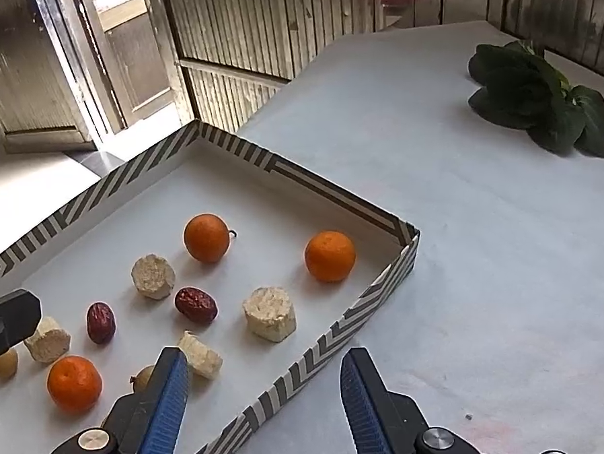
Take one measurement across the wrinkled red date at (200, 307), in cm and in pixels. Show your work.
Real span ≈ 2.9 cm
Edges: (177, 291), (214, 317)
Span in pixels = √((214 - 177)² + (317 - 291)²) = 45 px
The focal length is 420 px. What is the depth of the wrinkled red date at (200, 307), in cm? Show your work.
Depth = focal length · real span / span in pixels = 420 · 2.9 / 45 = 27.1 cm
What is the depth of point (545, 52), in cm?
42.3
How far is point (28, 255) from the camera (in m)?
0.30
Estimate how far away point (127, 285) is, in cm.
28.6
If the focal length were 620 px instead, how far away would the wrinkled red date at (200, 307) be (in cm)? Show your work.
Depth = focal length · real span / span in pixels = 620 · 2.9 / 45 = 40.0 cm
